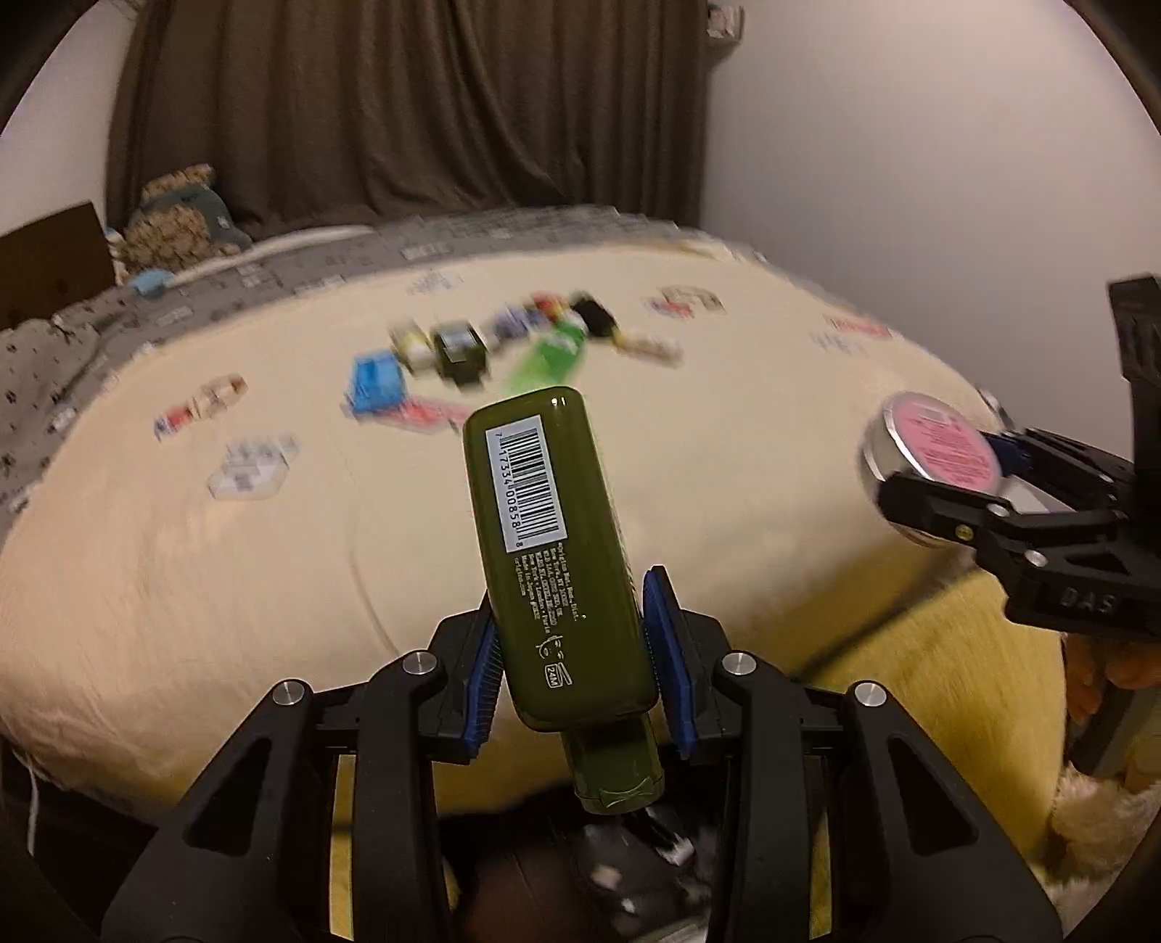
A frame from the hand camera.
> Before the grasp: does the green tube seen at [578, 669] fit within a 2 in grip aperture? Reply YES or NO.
YES
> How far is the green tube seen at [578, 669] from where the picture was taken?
85 mm
